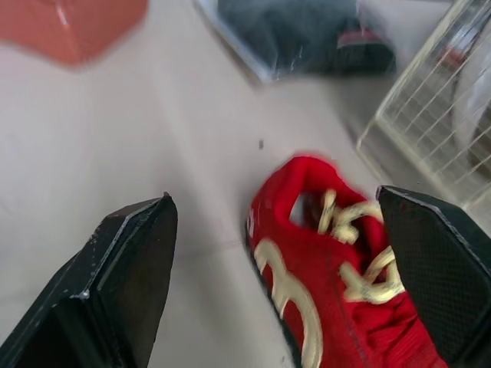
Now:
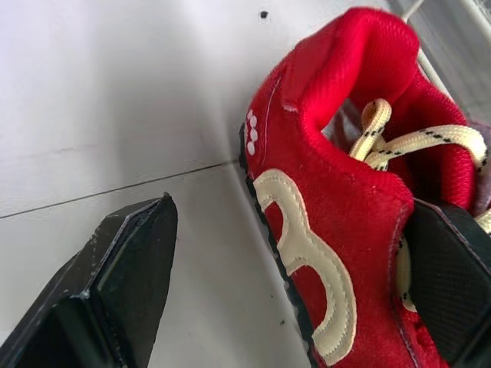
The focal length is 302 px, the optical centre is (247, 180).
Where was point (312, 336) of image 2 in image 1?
[300, 364]
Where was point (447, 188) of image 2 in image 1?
[372, 253]
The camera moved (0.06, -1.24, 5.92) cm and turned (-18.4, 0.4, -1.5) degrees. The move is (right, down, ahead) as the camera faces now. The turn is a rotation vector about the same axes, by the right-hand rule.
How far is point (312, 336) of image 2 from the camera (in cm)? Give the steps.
Same point in image 1: (300, 364)
Lens distortion: small
Corrected for the turn = (300, 364) rotated by (18.4, -0.4, 1.5) degrees = (288, 250)
Parallax in y = 250 - 336 = -86 px
Pixels from centre = 250 - 180 = 70 px
Depth = (focal length * move down - pixels from centre * move ahead) / parallax = (302 * (-1.24) - 70 * 5.92) / (-86) = (-374.48 - 414.4) / (-86) = -788.88 / (-86) = 9.2 cm
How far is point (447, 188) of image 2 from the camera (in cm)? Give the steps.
Same point in image 1: (372, 253)
Lens distortion: small
Corrected for the turn = (372, 253) rotated by (18.4, -0.4, 1.5) degrees = (366, 158)
Parallax in x = 366 - 447 = -81 px
Pixels from centre = 366 - 247 = 119 px
Depth = (focal length * move right - pixels from centre * move ahead) / parallax = (302 * 0.06 - 119 * 5.92) / (-81) = (18.12 - 704.48) / (-81) = -686.36 / (-81) = 8.5 cm
